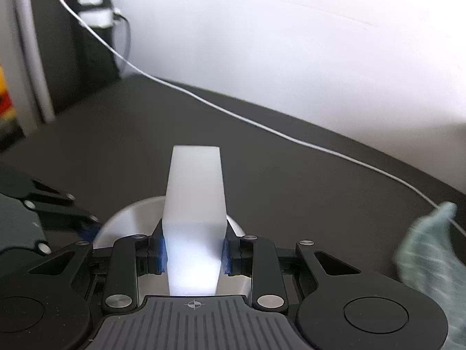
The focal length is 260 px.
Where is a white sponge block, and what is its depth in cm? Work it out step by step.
Location: (194, 212)
Edge pixels: (162, 220), (226, 220)
Apparent size = 226 − 162 = 64 px
True size ≈ 2.6 cm
Distance = focal length × true size ÷ apparent size = 260 × 2.6 ÷ 64 = 10.6 cm
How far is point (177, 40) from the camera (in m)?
0.432
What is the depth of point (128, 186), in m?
0.292
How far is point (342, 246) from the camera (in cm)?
21.9
